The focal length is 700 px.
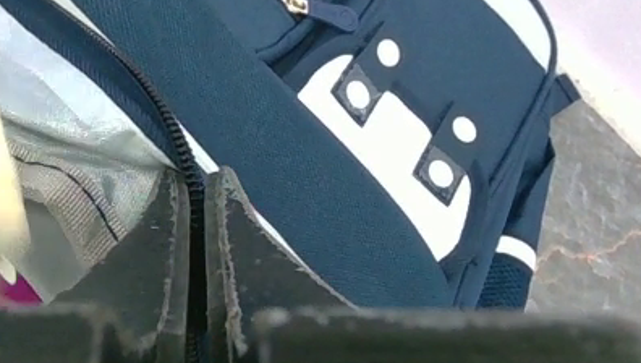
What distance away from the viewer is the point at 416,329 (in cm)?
3.6

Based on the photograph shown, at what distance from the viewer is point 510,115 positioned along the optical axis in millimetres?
404

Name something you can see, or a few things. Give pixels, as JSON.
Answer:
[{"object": "bag", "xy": [238, 34]}]

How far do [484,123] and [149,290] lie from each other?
0.328 meters

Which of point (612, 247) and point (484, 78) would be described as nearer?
point (484, 78)

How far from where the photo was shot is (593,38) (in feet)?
2.011

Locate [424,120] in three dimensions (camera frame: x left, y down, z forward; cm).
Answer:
(-5.1, -3.1, 36.5)

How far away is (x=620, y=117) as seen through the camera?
2.139 ft

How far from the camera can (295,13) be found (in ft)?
1.098

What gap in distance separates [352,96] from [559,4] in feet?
1.095

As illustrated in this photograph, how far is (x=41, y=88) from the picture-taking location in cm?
15.2

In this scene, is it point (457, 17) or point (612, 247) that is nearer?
point (457, 17)

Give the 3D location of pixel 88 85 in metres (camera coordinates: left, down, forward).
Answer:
(0.053, -0.022, 0.153)

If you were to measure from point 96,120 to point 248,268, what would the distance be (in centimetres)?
7.6

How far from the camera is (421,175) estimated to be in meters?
0.354

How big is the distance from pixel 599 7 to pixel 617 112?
107 mm

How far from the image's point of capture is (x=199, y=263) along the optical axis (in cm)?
9.8
